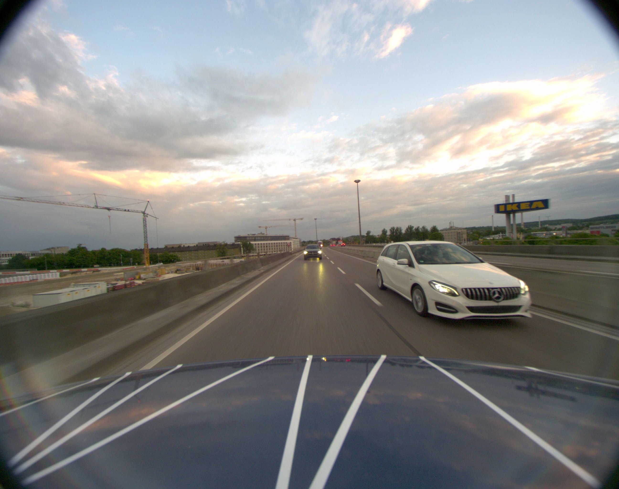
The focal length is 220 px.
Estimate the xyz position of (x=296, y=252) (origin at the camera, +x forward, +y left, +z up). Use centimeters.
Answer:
(3743, 245, -90)

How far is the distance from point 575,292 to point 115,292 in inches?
3129

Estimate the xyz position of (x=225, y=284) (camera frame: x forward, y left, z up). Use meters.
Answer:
(8.24, 3.22, -1.44)

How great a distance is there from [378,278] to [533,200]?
95.0 metres

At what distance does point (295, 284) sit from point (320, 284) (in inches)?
42.7

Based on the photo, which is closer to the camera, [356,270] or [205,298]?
[205,298]

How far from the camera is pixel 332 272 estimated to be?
12.6 m

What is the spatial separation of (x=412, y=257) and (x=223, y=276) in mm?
6807

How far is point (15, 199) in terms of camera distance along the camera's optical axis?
6967cm

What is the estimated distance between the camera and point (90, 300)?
1952 inches

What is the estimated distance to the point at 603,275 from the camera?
7894 mm

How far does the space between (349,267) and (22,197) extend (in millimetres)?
112487

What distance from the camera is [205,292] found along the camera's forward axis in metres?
6.68

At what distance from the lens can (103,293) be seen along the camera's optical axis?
180ft

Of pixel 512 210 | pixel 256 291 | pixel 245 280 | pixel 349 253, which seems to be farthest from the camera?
pixel 512 210

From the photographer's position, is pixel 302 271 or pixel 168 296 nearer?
pixel 168 296

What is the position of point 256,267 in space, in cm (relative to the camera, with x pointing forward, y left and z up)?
(1293, 322, -125)

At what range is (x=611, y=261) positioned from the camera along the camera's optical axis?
10541 millimetres

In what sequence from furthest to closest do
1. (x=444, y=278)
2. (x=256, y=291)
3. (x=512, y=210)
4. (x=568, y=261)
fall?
(x=512, y=210), (x=568, y=261), (x=256, y=291), (x=444, y=278)

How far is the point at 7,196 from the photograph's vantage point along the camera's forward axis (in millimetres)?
68177

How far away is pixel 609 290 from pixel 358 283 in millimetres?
6234

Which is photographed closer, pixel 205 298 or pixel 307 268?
pixel 205 298

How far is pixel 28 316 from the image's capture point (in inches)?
1156
